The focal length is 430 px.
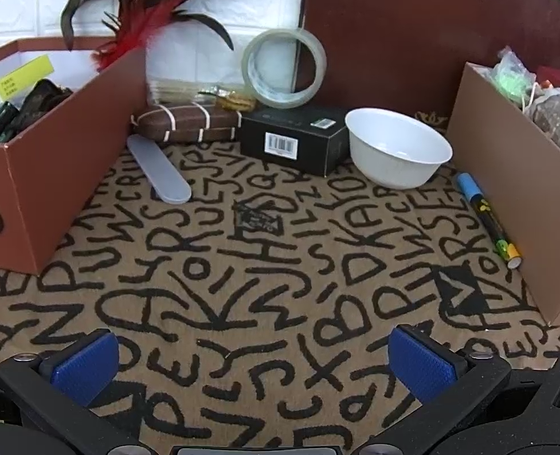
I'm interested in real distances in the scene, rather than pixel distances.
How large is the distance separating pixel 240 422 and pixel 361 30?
0.424 meters

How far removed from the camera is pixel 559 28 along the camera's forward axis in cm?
43.3

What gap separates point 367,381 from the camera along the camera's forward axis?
9.93 inches

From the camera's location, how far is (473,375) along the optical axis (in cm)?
8.7

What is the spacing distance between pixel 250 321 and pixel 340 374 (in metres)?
0.069

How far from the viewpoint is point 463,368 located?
0.320 ft

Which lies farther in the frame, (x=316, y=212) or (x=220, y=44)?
(x=220, y=44)

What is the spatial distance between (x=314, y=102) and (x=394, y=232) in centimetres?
21.5

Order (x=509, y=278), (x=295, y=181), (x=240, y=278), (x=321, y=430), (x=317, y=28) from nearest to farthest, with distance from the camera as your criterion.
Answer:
(x=321, y=430) → (x=240, y=278) → (x=509, y=278) → (x=295, y=181) → (x=317, y=28)

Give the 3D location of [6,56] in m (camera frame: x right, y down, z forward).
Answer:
(-0.328, -0.210, 0.411)

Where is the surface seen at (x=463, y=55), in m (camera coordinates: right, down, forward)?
(0.232, -0.213, 0.468)

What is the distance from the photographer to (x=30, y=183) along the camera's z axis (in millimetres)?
248

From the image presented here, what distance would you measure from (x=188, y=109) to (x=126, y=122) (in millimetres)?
69

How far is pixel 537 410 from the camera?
0.067 meters

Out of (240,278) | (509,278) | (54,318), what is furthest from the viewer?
(509,278)

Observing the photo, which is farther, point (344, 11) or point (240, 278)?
point (344, 11)

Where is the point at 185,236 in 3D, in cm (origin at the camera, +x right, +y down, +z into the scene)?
(-7.4, 0.7, 33.3)

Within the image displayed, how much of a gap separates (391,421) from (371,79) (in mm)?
394

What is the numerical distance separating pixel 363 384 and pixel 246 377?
0.073 m

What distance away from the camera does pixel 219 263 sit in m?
0.315

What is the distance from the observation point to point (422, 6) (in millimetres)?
432

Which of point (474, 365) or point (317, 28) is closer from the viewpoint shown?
point (474, 365)

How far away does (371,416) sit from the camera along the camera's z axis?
233 millimetres
